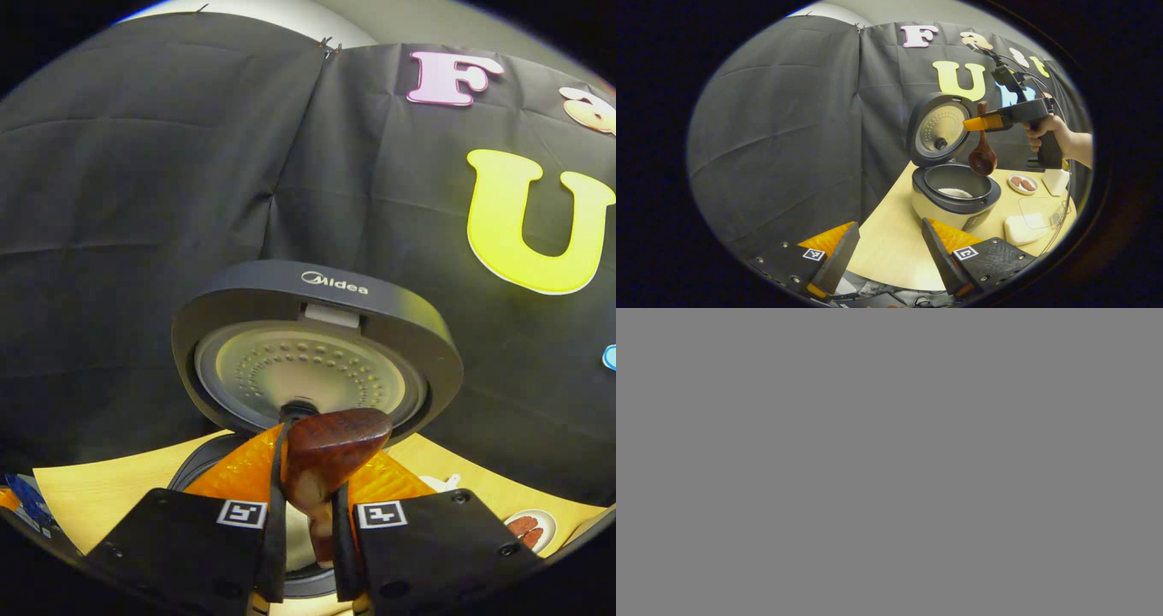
<question>Report the point-to-point distance between point (932, 244) and the open rice cooker near (955, 198).</question>
<answer>about 9.4 inches</answer>
<question>Is it point (786, 130) or the open rice cooker near (955, 198) that's farther from the camera?</question>
<answer>point (786, 130)</answer>
<question>in the picture how much farther away point (837, 222) is than point (784, 94)</question>
<answer>about 14.5 inches</answer>
<question>Depth estimate for point (932, 244), please.</question>
<answer>about 3.6 inches</answer>
<question>Please tell me the depth of point (776, 173) as seen from the camera.</question>
<answer>about 18.3 inches</answer>
<question>I'm wondering how far point (786, 130) is from point (809, 164).</question>
<answer>about 9.3 inches</answer>
<question>I want to know how far point (954, 78) is from the camera.</question>
<answer>about 26.3 inches</answer>
